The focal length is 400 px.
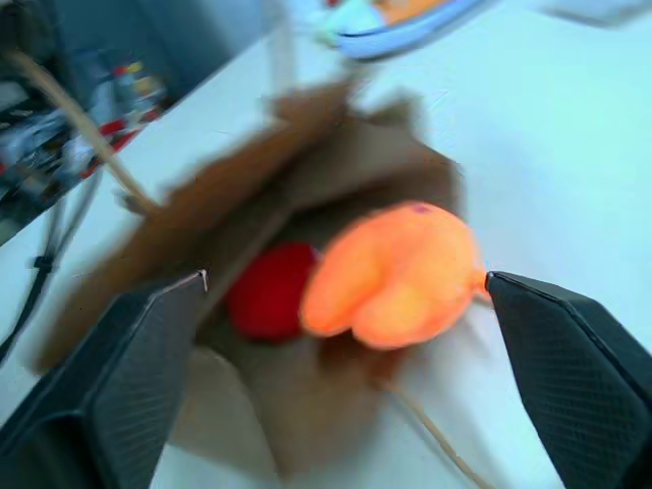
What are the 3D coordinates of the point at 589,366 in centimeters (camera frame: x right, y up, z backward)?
(4.4, -2.0, -6.5)

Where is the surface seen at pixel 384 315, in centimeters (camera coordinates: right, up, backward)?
(2.7, -3.0, -17.2)

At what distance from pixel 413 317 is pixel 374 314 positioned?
0.054 feet

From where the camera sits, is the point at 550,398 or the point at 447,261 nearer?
the point at 550,398

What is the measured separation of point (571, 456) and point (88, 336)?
0.281 ft

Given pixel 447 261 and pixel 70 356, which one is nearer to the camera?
pixel 70 356

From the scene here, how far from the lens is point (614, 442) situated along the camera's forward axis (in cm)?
6.1

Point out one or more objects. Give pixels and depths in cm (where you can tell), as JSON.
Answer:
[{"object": "red plush ball", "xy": [270, 293]}, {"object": "orange plush fish", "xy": [392, 276], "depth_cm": 18.7}]

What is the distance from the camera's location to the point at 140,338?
67 mm

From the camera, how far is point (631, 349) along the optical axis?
0.063 metres

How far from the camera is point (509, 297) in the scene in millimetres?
93

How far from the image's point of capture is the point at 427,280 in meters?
0.174

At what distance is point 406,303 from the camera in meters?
0.172

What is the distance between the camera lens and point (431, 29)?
498mm

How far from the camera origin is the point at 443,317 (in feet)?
0.571

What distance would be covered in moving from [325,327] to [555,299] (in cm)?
12.9

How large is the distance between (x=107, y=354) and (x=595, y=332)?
0.257 feet
